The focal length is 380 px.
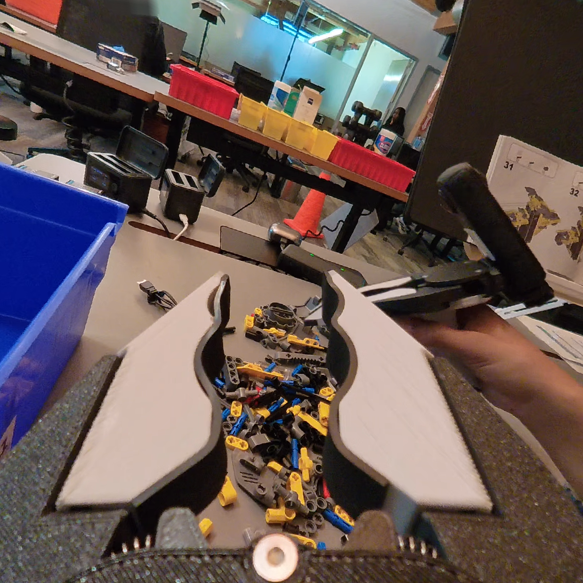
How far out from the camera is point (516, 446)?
71 mm

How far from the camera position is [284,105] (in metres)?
1.984

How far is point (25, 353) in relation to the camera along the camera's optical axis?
0.388ft

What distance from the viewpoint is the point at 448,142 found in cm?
43.6

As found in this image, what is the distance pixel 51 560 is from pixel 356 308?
8.9 centimetres

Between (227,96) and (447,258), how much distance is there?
4120mm

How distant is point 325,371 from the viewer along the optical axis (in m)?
0.352

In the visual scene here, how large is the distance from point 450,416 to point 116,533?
0.065 metres

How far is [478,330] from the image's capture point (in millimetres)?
315

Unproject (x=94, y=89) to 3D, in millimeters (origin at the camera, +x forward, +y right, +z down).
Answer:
(1494, -755, -765)

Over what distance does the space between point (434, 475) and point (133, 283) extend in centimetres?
34.7

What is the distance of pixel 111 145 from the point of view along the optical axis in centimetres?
305.8

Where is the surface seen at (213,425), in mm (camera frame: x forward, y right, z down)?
(74, -16, 27)

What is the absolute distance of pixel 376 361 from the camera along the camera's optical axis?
93 mm

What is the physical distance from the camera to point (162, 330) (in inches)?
3.98

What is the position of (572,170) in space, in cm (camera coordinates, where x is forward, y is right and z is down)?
(47.7, 33.7, -14.3)
